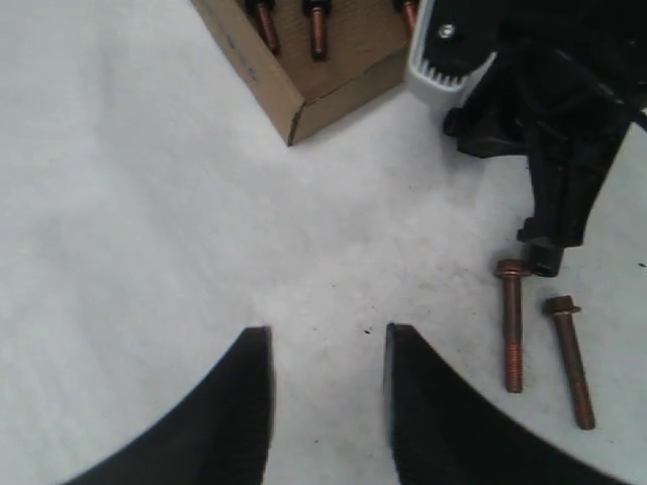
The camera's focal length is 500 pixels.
(1) In terms of distance to the camera, which is greater: the spot at pixel (408, 458) or the loose bolt at pixel (511, 323)?
Solution: loose bolt at pixel (511, 323)
(2) In terms of distance to the camera, which is greater: the spot at pixel (498, 89) or the spot at pixel (479, 157)?
Solution: spot at pixel (479, 157)
(3) In terms of distance to the camera, which is greater: the spot at pixel (244, 75) or the spot at pixel (632, 54)?
Solution: spot at pixel (244, 75)
(4) How far away does the spot at pixel (470, 191) sit from the point where this was shot? [inches] Leave out the unit.
Solution: 12.2
